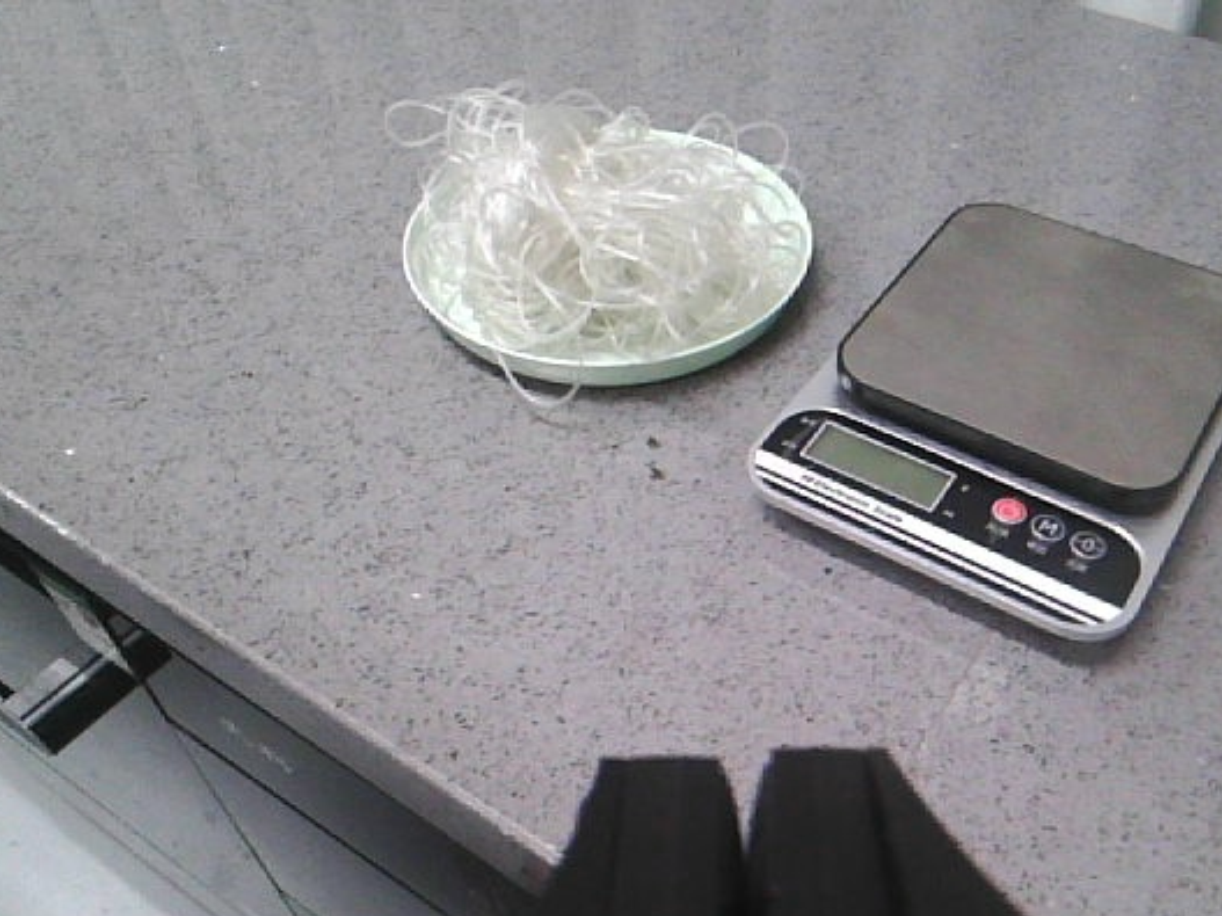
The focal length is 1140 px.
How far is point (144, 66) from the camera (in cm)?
66.2
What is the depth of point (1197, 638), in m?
0.40
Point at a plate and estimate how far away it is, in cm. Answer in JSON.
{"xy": [553, 369], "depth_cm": 46.4}
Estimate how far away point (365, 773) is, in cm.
38.1
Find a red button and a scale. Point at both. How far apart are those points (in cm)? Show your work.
Red button: pixel (1012, 511), depth ≈ 40.5 cm
Scale: pixel (1012, 430), depth ≈ 41.4 cm
Offset across the image ≈ 3.0 cm
Depth offset = 41.4 - 40.5 = 0.9 cm
Total distance = √(offset across the image² + depth offset²) = √(3.0² + 0.9²) = 3.1 cm
